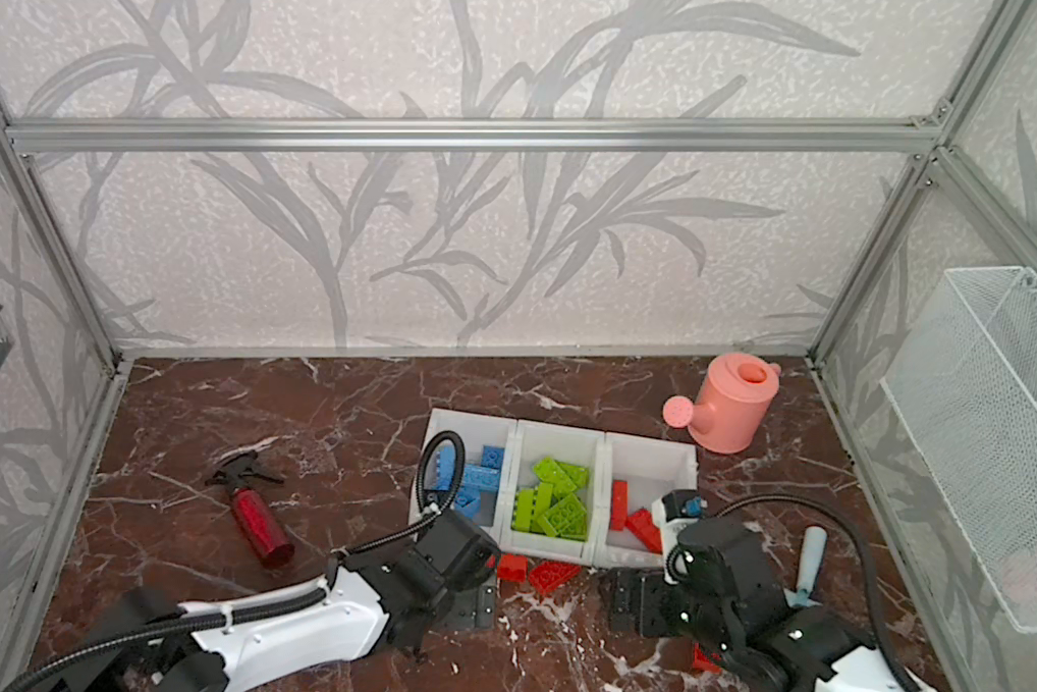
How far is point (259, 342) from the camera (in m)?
1.261
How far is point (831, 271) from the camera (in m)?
1.161
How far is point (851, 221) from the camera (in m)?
1.090
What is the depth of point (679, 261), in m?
1.146
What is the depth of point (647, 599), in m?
0.745
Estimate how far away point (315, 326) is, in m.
1.237
